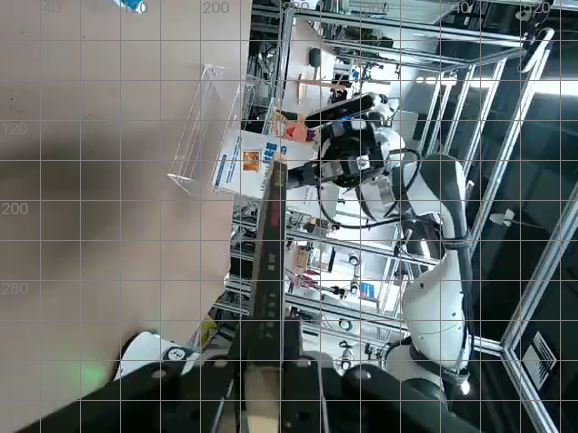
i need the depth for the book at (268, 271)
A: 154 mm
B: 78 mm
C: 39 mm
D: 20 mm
A
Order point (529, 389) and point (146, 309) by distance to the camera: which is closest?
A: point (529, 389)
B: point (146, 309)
B
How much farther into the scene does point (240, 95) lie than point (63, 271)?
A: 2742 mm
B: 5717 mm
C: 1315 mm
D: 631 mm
D
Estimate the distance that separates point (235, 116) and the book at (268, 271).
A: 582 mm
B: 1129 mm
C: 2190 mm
B
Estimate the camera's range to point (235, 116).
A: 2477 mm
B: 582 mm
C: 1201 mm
C
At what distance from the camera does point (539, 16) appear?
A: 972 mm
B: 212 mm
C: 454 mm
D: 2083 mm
A
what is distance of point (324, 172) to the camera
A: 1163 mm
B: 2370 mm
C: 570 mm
C
